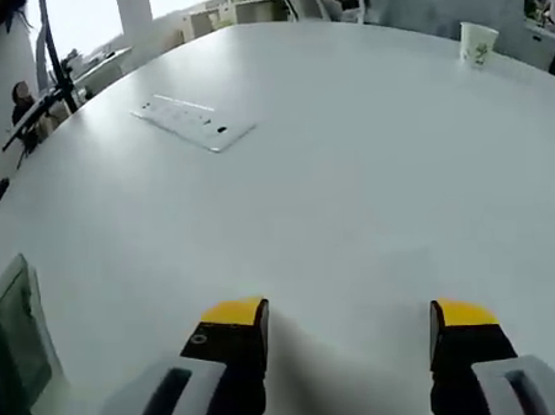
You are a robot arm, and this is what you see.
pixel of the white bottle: Not in this picture.
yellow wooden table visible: NO.
real distance the paper cup at pixel <479, 44> to point <295, 213>: 16.4 in.
